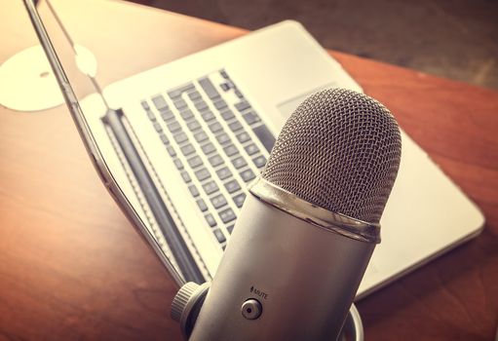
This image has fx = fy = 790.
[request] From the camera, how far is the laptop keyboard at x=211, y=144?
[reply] 865 mm
